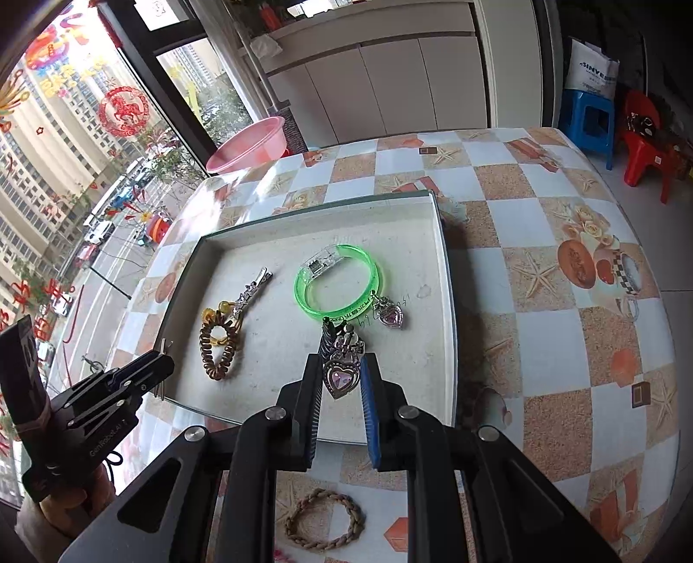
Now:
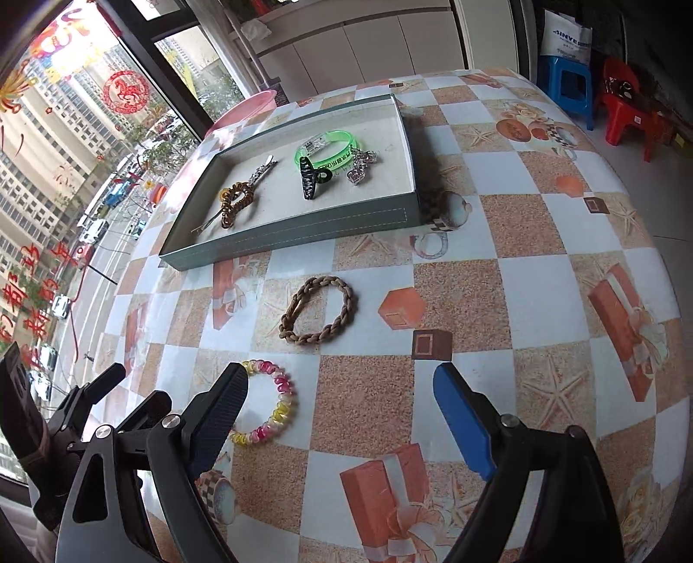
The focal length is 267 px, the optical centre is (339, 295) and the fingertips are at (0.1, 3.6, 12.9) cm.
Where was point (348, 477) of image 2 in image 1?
out of view
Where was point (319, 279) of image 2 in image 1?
[326, 494]
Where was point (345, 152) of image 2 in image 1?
[363, 300]
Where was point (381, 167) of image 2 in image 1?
[411, 336]
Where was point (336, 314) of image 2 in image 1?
[342, 531]
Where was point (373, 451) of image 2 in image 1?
out of view
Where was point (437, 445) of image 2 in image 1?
out of view
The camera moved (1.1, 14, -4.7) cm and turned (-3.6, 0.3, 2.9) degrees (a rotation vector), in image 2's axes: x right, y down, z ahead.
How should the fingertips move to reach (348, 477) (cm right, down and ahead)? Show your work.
Same point in image 1: out of view, so can't triangulate
Depth by eye ~ 13.6 cm
Right of the camera ~ 0.5 cm
Down from the camera ~ 11.1 cm
From the fingertips = (right, down, depth) - fingertips = (0.5, 11.1, 13.6) - (0.1, 3.6, 12.9) = (0.4, 7.5, 0.7) cm
Between the fingers? no
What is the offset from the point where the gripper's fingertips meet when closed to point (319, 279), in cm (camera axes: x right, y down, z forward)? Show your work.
Same point in image 1: (326, 494)
Lens distortion: too large to triangulate
Depth by eye ~ 20.3 cm
Right of the camera = (x - centre x) * depth / focal length = (319 - 339) * 20.3 / 267 = -1.5 cm
Down from the camera = (y - centre y) * depth / focal length = (279 - 295) * 20.3 / 267 = -1.2 cm
From the fingertips = (right, down, depth) - fingertips = (-1.5, -1.2, 20.3) - (0.1, 3.6, 12.9) = (-1.6, -4.8, 7.4) cm
Between the fingers? no
